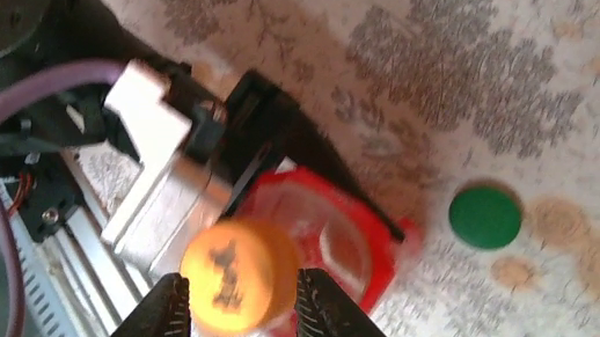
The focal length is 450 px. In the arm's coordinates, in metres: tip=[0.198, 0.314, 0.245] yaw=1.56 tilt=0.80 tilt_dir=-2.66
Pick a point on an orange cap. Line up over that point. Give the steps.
Orange cap: pixel (240, 264)
Where the gripper would land: (270, 286)
Gap right in the image ≈ -0.007 m
Gap up in the image ≈ 0.005 m
Image right, in the arm's axes = (cos(yaw), sin(yaw)) = (cos(1.56), sin(1.56)) = (0.011, 1.000)
Image up, in the arm's axes = (-sin(yaw), cos(yaw)) = (-1.000, 0.011)
Move = gap right * image right + gap up * image up = -0.007 * (0.011, 1.000) + 0.005 * (-1.000, 0.011) = (-0.005, -0.007) m
Goal = tip + move = (0.198, 0.314) + (-0.005, -0.007) = (0.193, 0.307) m
Length of the move = sqrt((-0.005)^2 + (-0.007)^2) = 0.009 m
Lined up before moving (within 0.02 m)? 0.009 < 0.02, so yes
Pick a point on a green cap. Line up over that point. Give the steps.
Green cap: pixel (484, 215)
Where the gripper would land: (270, 286)
Gap right in the image ≈ 0.057 m
Gap up in the image ≈ 0.024 m
Image right, in the arm's axes = (cos(yaw), sin(yaw)) = (cos(1.56), sin(1.56)) = (0.011, 1.000)
Image up, in the arm's axes = (-sin(yaw), cos(yaw)) = (-1.000, 0.011)
Move = gap right * image right + gap up * image up = 0.057 * (0.011, 1.000) + 0.024 * (-1.000, 0.011) = (-0.023, 0.057) m
Goal = tip + move = (0.198, 0.314) + (-0.023, 0.057) = (0.175, 0.371) m
Length of the move = sqrt((-0.023)^2 + 0.057^2) = 0.061 m
Lined up before moving (within 0.02 m)? 0.061 >= 0.02, so no
